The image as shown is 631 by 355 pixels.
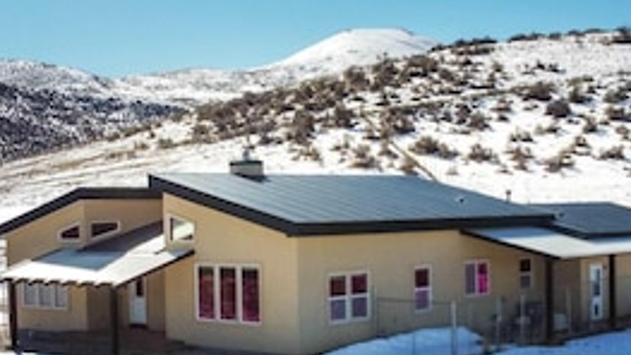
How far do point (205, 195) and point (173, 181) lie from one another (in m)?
1.52

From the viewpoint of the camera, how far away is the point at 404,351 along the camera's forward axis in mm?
21342

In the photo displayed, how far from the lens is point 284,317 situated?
2104cm

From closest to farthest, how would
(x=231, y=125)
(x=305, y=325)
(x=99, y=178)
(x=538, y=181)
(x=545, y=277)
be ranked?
(x=305, y=325) → (x=545, y=277) → (x=538, y=181) → (x=99, y=178) → (x=231, y=125)

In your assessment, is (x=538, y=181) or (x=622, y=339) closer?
(x=622, y=339)

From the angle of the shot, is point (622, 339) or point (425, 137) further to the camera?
point (425, 137)

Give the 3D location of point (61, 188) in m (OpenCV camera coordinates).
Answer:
(-13.72, 0.59, 53.95)

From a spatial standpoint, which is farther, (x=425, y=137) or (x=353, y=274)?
(x=425, y=137)

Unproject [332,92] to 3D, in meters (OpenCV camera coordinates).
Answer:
(1.11, -5.80, 69.84)

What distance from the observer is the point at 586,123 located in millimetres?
53440

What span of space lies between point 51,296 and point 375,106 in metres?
37.8

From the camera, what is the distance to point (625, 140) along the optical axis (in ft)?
163

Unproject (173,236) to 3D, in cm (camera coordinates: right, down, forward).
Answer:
(-340, 141, 2401)

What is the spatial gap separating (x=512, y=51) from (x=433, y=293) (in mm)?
57886

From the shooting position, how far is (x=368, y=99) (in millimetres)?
65471

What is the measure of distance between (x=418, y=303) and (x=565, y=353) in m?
3.54

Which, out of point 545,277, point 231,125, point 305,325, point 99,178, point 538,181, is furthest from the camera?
point 231,125

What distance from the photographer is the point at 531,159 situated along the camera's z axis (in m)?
47.7

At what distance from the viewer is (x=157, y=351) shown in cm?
2262

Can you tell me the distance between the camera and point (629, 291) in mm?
27116

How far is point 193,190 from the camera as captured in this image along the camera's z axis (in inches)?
881

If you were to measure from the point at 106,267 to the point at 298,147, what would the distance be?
2988cm

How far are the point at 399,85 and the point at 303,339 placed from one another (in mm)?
49747
